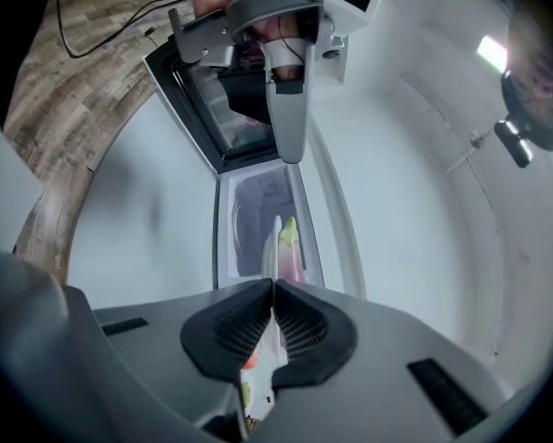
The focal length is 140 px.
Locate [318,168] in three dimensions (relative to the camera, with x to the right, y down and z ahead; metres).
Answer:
(0.497, -0.620, 1.560)

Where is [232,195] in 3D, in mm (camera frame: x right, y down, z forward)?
(-132, -76, 408)

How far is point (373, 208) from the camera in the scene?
1.225 m

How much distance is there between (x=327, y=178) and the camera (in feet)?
4.939

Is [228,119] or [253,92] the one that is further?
[228,119]

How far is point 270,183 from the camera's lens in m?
0.514

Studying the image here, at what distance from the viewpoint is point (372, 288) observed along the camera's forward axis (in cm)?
105.8

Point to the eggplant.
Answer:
[288, 248]

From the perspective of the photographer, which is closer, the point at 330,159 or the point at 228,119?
the point at 228,119

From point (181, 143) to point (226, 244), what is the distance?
0.268 metres

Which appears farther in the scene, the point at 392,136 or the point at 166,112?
the point at 392,136

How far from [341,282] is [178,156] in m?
1.479

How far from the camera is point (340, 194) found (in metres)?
1.381

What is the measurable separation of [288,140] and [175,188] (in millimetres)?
256

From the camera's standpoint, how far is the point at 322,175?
1530 millimetres

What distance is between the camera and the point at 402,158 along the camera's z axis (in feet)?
4.148

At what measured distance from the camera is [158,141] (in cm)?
19.8

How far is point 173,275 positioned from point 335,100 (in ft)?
8.943
